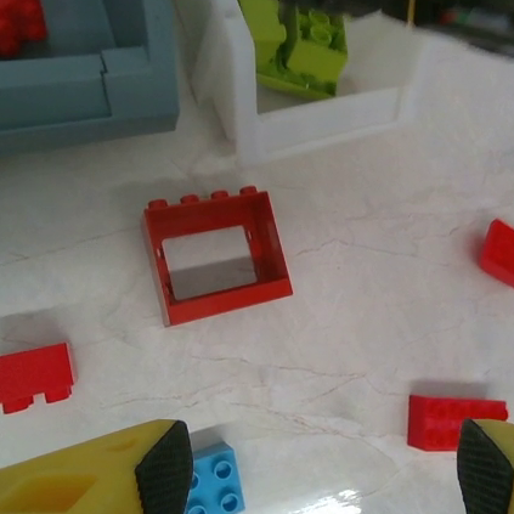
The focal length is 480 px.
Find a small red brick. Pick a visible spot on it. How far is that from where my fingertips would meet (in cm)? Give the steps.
Where the fingertips would meet: at (325, 445), depth ≈ 9.3 cm
Small red brick: at (28, 374), depth ≈ 19.9 cm
Ahead = object depth - fingertip depth = 19.9 - 9.3 = 10.6 cm
Right of the fingertips ≈ -12.4 cm
Down from the fingertips ≈ 1.1 cm
Distance = √(ahead² + right² + down²) = √(10.6² + (-12.4)² + 1.1²) = 16.4 cm
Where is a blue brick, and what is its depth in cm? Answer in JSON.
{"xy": [212, 489], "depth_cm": 23.2}
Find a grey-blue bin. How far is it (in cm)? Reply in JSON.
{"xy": [61, 94], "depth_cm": 19.9}
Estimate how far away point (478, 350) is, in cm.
33.2
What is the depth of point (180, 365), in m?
0.253
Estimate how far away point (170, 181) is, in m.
0.266
